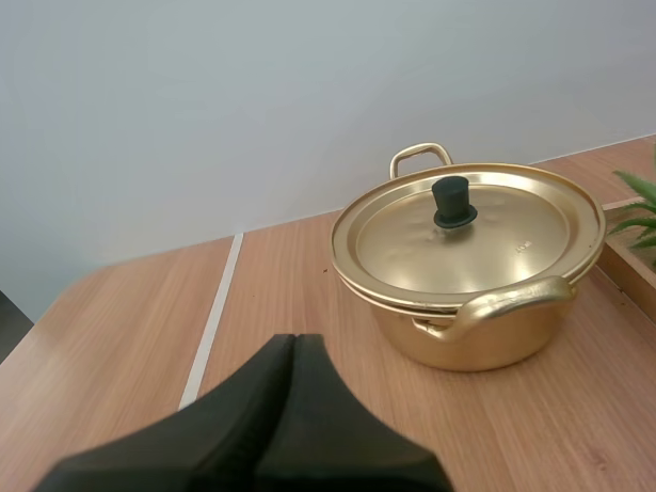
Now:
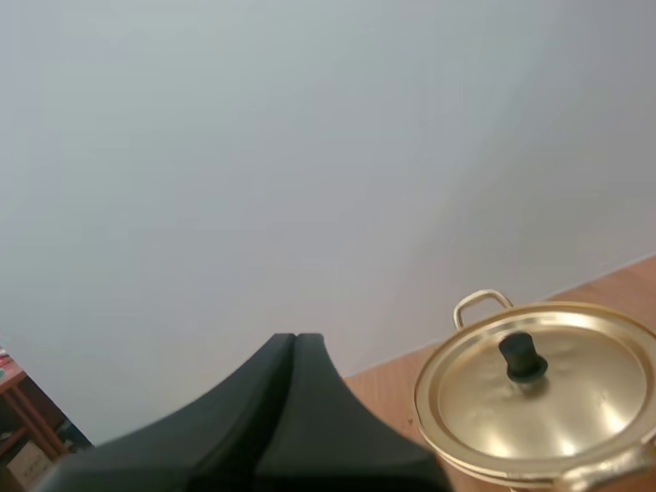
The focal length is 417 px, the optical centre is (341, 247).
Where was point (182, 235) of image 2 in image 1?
[83, 20]
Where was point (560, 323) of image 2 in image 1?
[498, 184]
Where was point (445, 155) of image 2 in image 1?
out of view
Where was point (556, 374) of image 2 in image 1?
[483, 222]
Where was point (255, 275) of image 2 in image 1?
[175, 92]
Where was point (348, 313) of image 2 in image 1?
[277, 156]
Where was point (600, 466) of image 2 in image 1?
[509, 294]
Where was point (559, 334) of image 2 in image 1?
[494, 192]
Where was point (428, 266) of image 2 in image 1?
[372, 117]
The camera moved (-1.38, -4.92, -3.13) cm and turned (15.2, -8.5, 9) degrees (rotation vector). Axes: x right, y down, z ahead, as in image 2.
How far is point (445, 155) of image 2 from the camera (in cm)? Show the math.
In image 1: out of view, so can't triangulate
Depth ≈ 43.2 cm
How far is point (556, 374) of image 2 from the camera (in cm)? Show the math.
In image 1: (483, 222)
Lens distortion: small
Without the rotation = (483, 222) rotated by (-15.2, 8.5, -9) degrees = (561, 306)
Shift in y = 306 - 374 = -68 px
Pixels from centre = 306 - 247 = 59 px
Depth = (focal length × move down - pixels from centre × move ahead) / shift = (417 × (-4.92) - 59 × (-3.13)) / (-68) = (-2051.64 - (-184.67)) / (-68) = -1866.97 / (-68) = 27.5 cm
